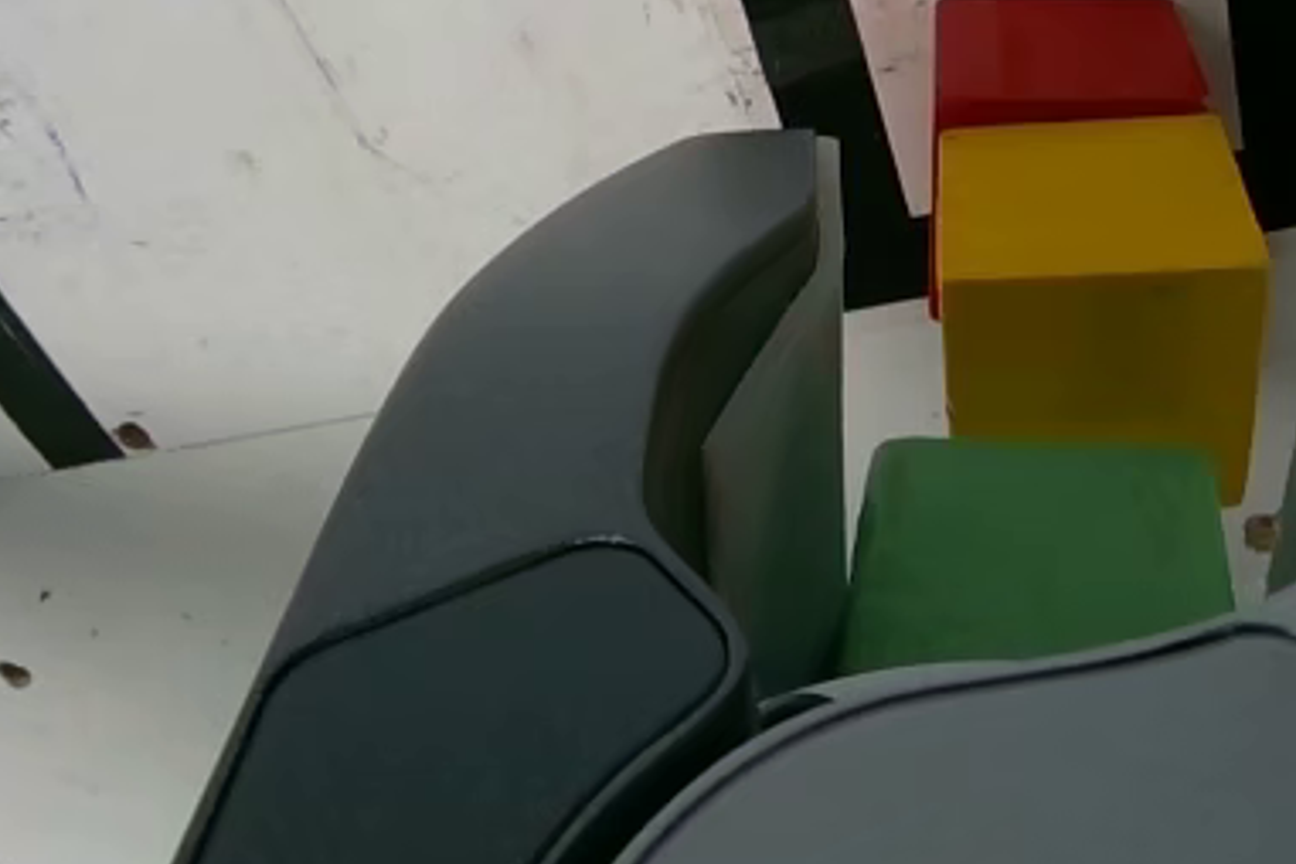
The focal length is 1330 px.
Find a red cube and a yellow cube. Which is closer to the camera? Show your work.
Red cube: at (1022, 59), depth ≈ 19.5 cm
Yellow cube: at (1097, 243), depth ≈ 15.4 cm
Depths: 15.4 < 19.5
Closer to the camera: yellow cube
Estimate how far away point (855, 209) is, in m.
0.25
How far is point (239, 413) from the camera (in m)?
0.29
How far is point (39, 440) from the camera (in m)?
0.30
